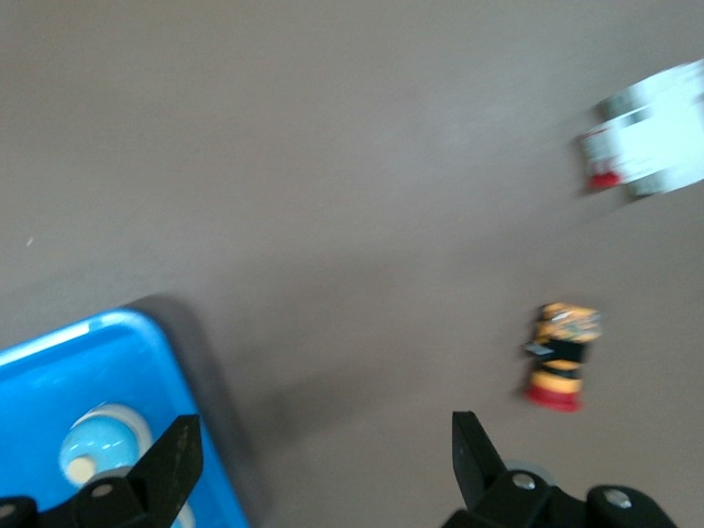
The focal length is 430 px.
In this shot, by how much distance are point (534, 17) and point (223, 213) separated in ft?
0.902

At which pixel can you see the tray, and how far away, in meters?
(66,373), 0.351 meters

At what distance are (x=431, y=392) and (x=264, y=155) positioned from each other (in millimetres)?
230

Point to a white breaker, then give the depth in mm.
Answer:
(650, 160), 286 mm

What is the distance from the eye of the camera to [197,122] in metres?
0.326

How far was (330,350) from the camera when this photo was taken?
34.4cm

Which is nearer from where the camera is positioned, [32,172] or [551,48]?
[551,48]

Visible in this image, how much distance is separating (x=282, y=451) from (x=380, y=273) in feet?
0.564

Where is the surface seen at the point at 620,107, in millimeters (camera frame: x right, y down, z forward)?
(189, -112, 299)

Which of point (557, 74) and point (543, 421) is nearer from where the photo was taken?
point (557, 74)

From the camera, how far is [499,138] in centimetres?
32.0

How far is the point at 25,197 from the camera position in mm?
336

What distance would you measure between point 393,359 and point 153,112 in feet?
0.883

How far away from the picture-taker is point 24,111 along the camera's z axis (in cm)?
32.9

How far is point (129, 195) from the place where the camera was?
0.334 meters

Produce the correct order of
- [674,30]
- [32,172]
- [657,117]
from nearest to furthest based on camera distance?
[657,117] < [674,30] < [32,172]

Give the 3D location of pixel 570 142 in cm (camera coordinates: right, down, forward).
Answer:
(16.3, -9.3, 31.9)

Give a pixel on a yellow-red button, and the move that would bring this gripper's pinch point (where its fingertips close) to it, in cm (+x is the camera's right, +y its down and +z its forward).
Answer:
(562,356), offset (16.4, 0.7, 14.7)

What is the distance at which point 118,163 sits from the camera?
331 mm

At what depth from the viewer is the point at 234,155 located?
0.328 meters
